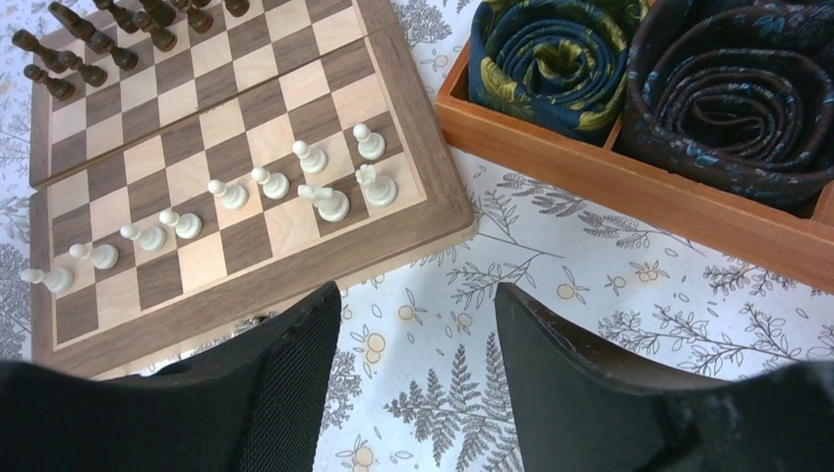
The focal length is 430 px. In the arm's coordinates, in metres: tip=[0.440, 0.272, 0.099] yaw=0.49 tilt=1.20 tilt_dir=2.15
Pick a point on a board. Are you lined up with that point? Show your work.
Board: pixel (268, 251)
Spot straight below the gripper: (459, 324)
Offset right in the image ~ -0.107 m
Offset up in the image ~ 0.042 m
Image right, in the arm's axes = (cos(yaw), sin(yaw)) = (cos(0.49), sin(0.49)) = (0.882, 0.471)
Image up, in the arm's axes = (-sin(yaw), cos(yaw)) = (-0.471, 0.882)
Move = offset right * image right + offset up * image up = -0.107 * (0.882, 0.471) + 0.042 * (-0.471, 0.882) = (-0.114, -0.013) m
New position = tip + move = (0.440, 0.272) + (-0.114, -0.013) = (0.326, 0.259) m
Length of the move = sqrt((-0.114)**2 + (-0.013)**2) = 0.115 m
Lined up (within 0.02 m)? 0.115 >= 0.02, so no
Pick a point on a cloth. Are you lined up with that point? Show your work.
Cloth: pixel (728, 117)
Spot straight below the gripper: (459, 324)
Offset right in the image ~ 0.137 m
Offset up in the image ~ 0.090 m
Image right, in the arm's axes = (cos(yaw), sin(yaw)) = (cos(0.49), sin(0.49)) = (0.882, 0.471)
Image up, in the arm's axes = (-sin(yaw), cos(yaw)) = (-0.471, 0.882)
Move = offset right * image right + offset up * image up = 0.137 * (0.882, 0.471) + 0.090 * (-0.471, 0.882) = (0.078, 0.144) m
New position = tip + move = (0.440, 0.272) + (0.078, 0.144) = (0.518, 0.416) m
Length of the move = sqrt(0.078**2 + 0.144**2) = 0.164 m
Lined up (within 0.02 m)? 0.164 >= 0.02, so no
